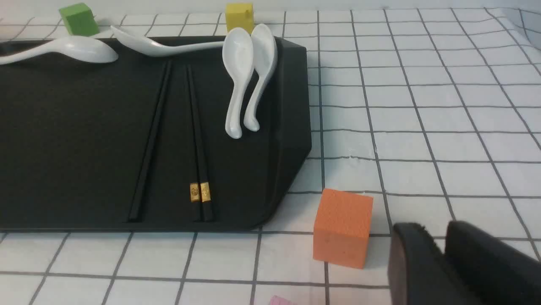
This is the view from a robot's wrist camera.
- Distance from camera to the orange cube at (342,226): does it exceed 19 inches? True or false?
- False
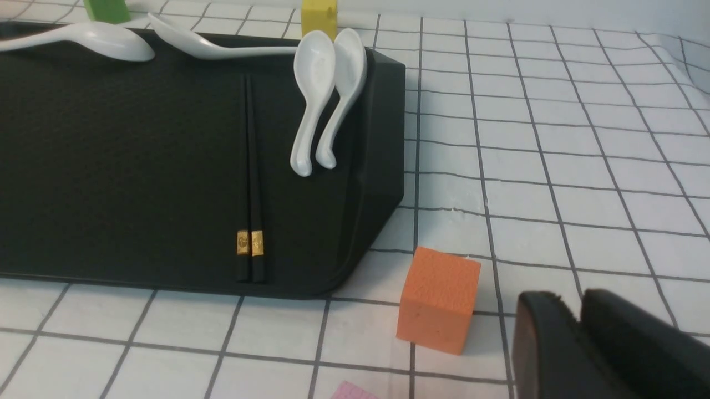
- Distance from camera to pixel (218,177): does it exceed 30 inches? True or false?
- False
